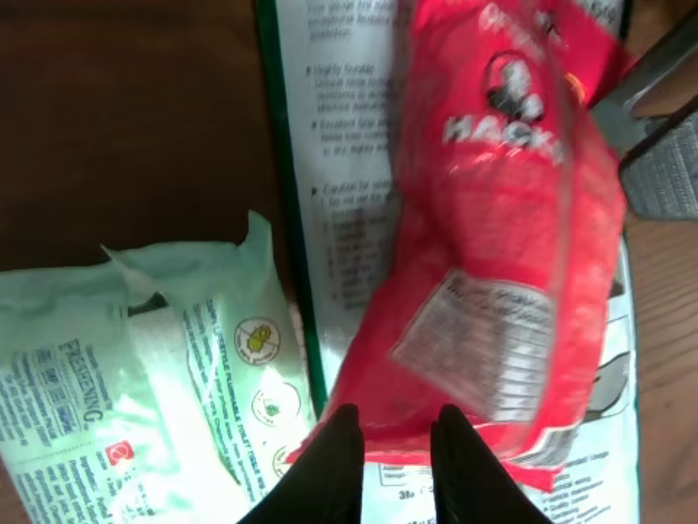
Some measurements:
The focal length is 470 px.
> Verify: the spot at <25, 303> has smaller depth from the camera than the spot at <592, 45>. Write 1 for yes and 0 for no.
1
> Verify: the spot at <371, 268> has smaller depth from the camera than the spot at <269, 313>. Write 1 for yes and 0 for no.
0
> From the camera, how far is the spot at <186, 26>? Reply in plain English.
The camera is 5.3 inches from the spot at <186, 26>.
